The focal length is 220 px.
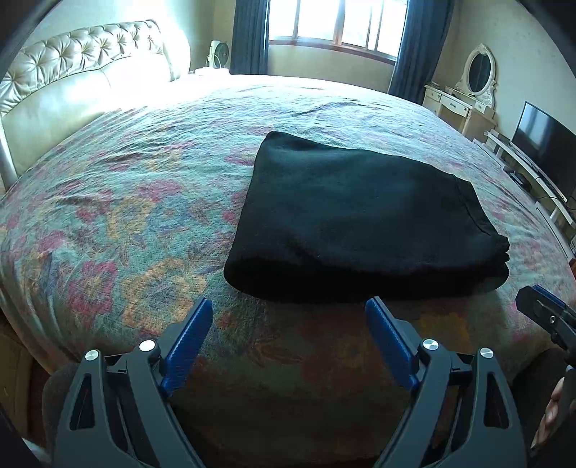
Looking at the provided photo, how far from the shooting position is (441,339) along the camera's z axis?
14.6cm

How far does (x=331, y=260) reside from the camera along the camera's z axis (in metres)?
0.145

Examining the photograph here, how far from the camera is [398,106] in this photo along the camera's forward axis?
0.904 m

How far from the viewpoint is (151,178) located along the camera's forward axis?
0.266m

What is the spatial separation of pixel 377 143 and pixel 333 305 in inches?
15.82

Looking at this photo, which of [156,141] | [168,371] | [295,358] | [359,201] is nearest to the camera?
[168,371]

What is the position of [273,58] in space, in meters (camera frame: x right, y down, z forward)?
(-0.192, -2.472, 2.213)

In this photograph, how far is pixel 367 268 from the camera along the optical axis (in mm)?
144

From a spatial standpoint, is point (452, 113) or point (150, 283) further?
point (452, 113)

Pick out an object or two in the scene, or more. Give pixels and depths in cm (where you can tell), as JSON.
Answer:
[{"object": "TV", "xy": [543, 147]}, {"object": "cream tufted headboard", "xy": [72, 83]}, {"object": "floral bedspread", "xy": [119, 201], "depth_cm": 22.8}]

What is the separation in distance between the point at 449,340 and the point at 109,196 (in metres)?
0.441

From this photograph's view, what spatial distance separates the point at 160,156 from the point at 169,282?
27.1cm

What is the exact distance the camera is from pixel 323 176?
0.217 metres

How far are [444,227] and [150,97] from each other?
1.200 metres

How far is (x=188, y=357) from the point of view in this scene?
0.079m

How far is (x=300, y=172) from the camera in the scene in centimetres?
22.1

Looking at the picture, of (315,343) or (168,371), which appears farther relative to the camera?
(315,343)

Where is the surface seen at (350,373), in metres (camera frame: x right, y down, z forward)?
(0.043, 0.090, 0.126)
